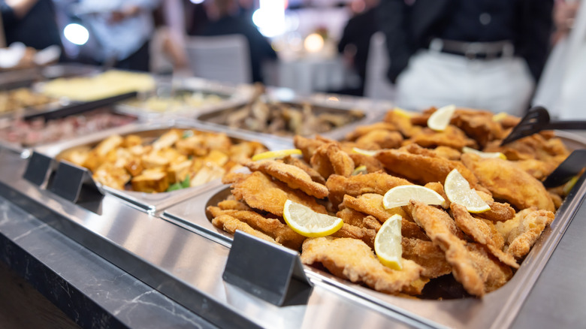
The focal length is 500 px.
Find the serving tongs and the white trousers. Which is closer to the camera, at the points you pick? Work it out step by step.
Serving tongs: pixel (80, 107), depth ≈ 107.3 cm
White trousers: pixel (465, 83), depth ≈ 139.2 cm
Depths: 107.3 < 139.2
Answer: serving tongs
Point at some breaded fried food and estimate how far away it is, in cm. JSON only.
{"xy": [358, 263], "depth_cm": 47.9}
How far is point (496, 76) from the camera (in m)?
1.381
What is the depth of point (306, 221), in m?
0.538
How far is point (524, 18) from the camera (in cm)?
134.3
